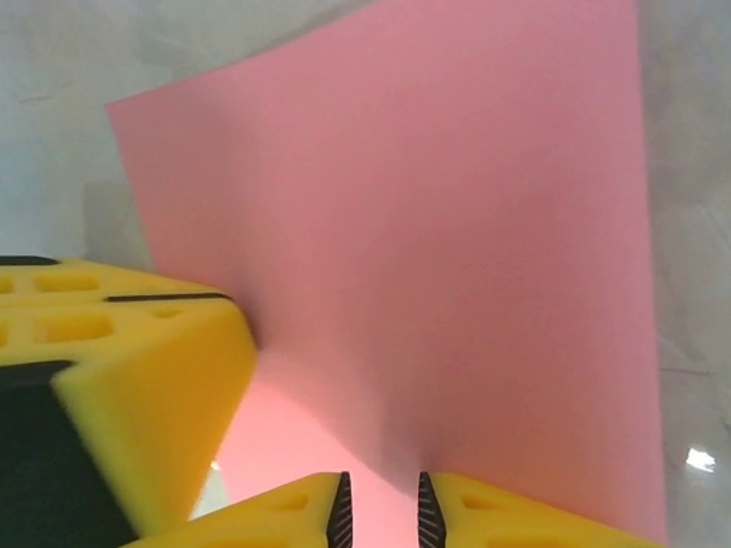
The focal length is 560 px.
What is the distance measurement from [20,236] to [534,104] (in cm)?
11.6

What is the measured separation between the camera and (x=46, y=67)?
0.360 feet

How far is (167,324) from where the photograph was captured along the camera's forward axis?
0.287 feet

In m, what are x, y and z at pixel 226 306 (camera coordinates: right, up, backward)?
(-0.025, -0.006, -0.100)

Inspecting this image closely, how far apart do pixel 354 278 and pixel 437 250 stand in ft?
0.052

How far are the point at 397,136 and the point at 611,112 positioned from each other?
3.0 cm

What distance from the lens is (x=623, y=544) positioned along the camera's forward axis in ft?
0.207

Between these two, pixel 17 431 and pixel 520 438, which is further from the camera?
pixel 520 438

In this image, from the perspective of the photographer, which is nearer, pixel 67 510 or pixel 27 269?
pixel 67 510

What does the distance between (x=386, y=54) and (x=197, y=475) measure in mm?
70

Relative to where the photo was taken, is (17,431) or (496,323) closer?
(17,431)

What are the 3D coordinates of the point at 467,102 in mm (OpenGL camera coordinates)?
(14, 24, -79)

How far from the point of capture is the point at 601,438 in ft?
0.282

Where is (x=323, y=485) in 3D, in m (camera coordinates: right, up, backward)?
(-0.006, -0.031, -0.082)

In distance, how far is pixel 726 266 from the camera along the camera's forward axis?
72mm

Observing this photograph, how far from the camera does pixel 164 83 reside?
3.92 inches

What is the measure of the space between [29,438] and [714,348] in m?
0.090

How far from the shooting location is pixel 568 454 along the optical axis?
8.9 centimetres

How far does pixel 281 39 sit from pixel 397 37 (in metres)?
0.019

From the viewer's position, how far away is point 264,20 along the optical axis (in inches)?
3.47

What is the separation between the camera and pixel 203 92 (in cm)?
9.7
